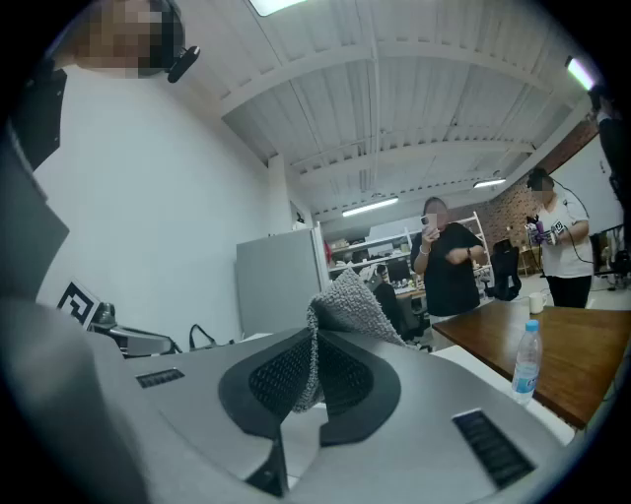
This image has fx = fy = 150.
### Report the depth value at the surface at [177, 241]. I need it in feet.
2.1

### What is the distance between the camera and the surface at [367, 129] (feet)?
5.3

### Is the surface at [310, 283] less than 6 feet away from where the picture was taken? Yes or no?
Yes

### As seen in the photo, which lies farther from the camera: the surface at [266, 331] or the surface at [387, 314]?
surface at [387, 314]

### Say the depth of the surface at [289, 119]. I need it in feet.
4.6

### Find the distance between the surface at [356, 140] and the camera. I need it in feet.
5.9

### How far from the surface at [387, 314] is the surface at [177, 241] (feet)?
6.0

